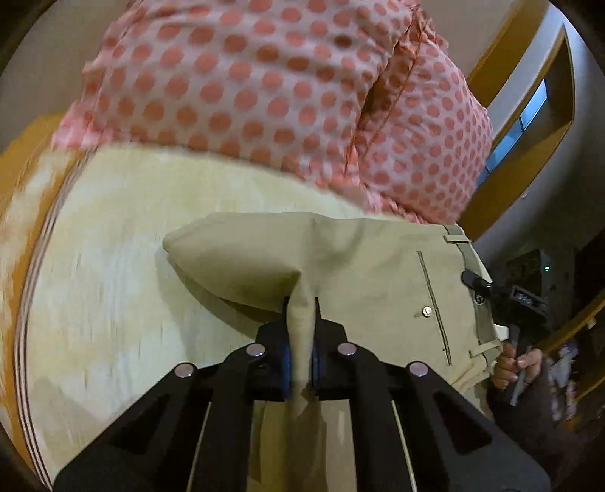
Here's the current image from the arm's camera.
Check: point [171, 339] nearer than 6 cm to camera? nope
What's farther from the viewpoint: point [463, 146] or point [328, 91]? point [463, 146]
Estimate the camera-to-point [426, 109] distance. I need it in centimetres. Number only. 35.0
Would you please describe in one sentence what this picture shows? A black gripper holds a khaki fabric item over a bed with a pale cover and polka-dot pillows, while a person's hand holds another black device at the right.
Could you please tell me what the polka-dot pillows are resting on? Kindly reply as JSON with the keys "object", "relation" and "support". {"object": "polka-dot pillows", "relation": "on", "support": "bed"}
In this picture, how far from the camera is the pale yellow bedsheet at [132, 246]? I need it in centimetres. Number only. 15.7
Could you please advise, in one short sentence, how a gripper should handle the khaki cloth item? Please pinch a fold of the fabric gently but firmly, and lift it slowly so that it doesn't slip or snag.
